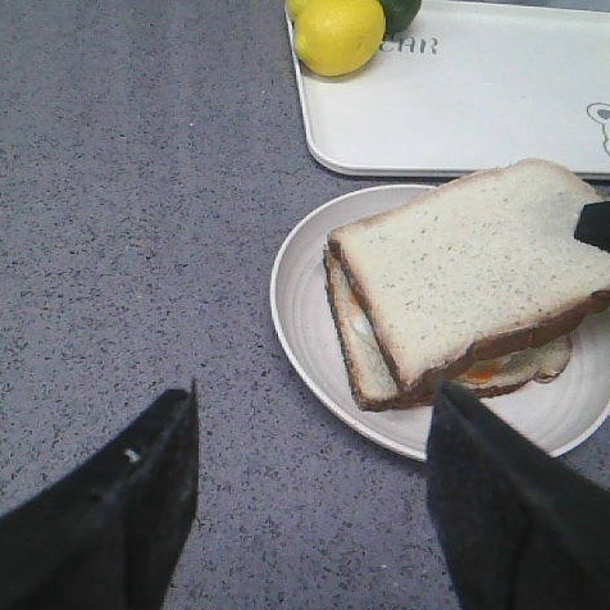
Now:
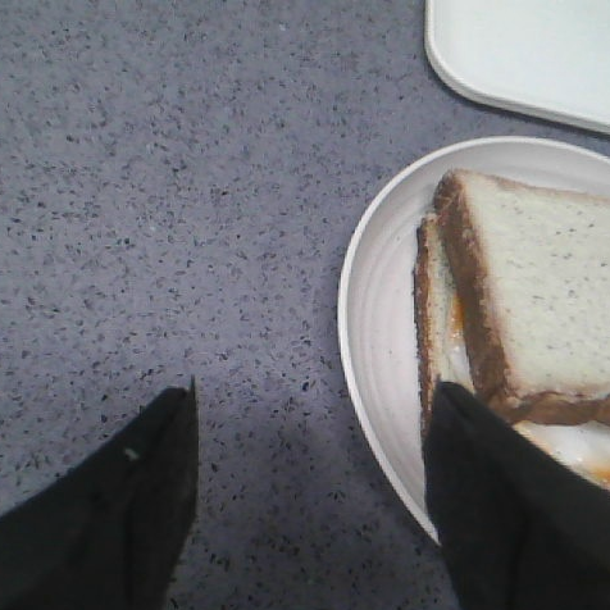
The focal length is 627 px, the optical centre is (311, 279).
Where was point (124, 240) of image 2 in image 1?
[121, 307]
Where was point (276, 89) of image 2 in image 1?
[209, 195]
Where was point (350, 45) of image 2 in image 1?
[256, 158]
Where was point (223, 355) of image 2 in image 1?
[203, 364]
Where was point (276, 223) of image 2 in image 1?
[224, 277]
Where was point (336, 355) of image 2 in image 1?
[281, 350]
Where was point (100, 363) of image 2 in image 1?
[119, 384]
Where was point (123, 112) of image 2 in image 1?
[105, 229]
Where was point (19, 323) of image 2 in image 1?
[59, 369]
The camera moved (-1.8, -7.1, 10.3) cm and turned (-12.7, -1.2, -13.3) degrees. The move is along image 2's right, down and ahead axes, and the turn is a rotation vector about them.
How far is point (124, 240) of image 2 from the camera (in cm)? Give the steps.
Same point in image 1: (121, 307)
Lens distortion: small
Corrected for the turn = (121, 307) rotated by (12.7, 1.2, 13.3) degrees = (146, 124)
Parallax in y = 124 - 240 = -116 px
Pixels from centre = 124 - 279 = -155 px
Depth = (focal length * move down - pixels from centre * move ahead) / parallax = (627 * (-7.1) - (-155) * 10.3) / (-116) = (-4451.7 - (-1596.5)) / (-116) = -2855.2 / (-116) = 24.6 cm
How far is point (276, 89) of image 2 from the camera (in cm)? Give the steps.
Same point in image 1: (209, 195)
Lens distortion: small
Corrected for the turn = (209, 195) rotated by (12.7, 1.2, 13.3) degrees = (257, 27)
Parallax in y = 27 - 89 = -62 px
Pixels from centre = 27 - 279 = -252 px
Depth = (focal length * move down - pixels from centre * move ahead) / parallax = (627 * (-7.1) - (-252) * 10.3) / (-62) = (-4451.7 - (-2595.6)) / (-62) = -1856.1 / (-62) = 29.9 cm
